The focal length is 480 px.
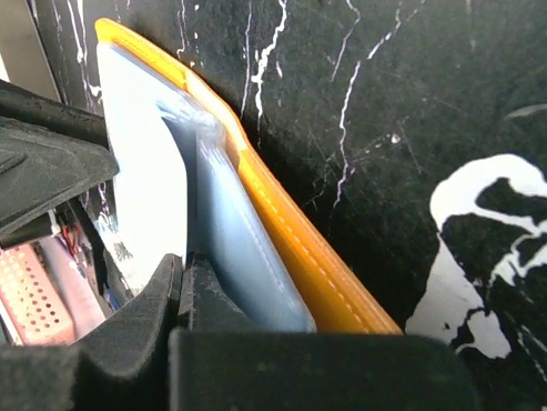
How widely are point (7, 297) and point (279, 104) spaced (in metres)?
0.753

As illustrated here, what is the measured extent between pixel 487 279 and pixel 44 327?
74.8 cm

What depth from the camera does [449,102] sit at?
0.250 ft

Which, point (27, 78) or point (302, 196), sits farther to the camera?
point (27, 78)

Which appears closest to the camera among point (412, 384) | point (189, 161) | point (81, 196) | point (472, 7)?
point (412, 384)

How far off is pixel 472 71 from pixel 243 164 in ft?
0.192

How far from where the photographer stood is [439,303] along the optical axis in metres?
0.091

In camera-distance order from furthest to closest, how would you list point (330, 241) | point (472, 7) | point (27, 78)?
point (27, 78)
point (330, 241)
point (472, 7)

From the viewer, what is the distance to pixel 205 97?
13.1cm

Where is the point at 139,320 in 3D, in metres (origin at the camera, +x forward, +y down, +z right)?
(0.086, 0.021, -0.025)

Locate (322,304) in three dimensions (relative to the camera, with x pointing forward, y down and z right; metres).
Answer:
(0.103, 0.021, 0.010)

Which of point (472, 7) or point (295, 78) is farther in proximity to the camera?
point (295, 78)

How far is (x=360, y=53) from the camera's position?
87 millimetres

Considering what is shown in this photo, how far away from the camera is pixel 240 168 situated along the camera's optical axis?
119mm

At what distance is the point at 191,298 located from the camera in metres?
0.099

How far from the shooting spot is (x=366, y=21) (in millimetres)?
83

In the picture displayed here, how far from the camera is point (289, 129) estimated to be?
11.0 cm

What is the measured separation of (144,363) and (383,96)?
0.192 ft

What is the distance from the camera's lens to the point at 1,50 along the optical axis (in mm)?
276

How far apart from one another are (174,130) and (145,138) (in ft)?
0.076

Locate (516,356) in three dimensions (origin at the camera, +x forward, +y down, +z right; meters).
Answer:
(0.081, 0.024, 0.038)

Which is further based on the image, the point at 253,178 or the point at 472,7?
the point at 253,178

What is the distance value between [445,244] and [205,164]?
68 mm
